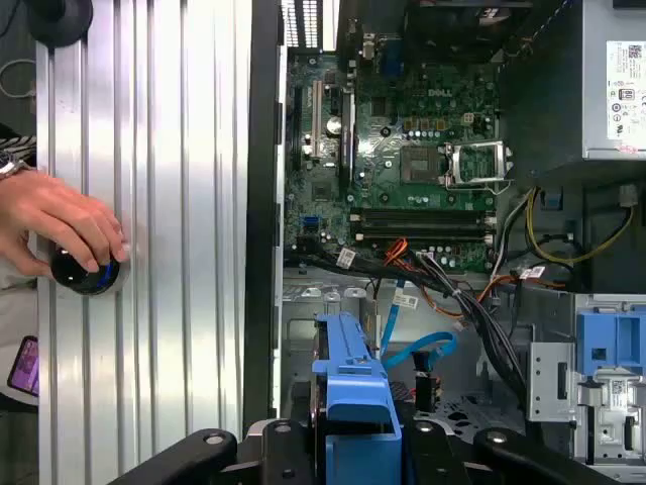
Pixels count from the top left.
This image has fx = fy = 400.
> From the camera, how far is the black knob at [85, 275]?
approx. 41.7 cm
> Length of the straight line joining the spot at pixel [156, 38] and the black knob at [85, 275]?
approx. 28.7 cm
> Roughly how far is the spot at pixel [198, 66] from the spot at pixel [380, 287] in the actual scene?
approx. 33.3 cm
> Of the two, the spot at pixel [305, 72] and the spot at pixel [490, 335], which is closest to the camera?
the spot at pixel [490, 335]
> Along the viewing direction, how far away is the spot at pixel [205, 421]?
approx. 46.6 cm
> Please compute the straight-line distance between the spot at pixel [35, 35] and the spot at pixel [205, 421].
approx. 49.6 cm
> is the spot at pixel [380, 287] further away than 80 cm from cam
no
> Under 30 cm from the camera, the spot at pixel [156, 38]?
no
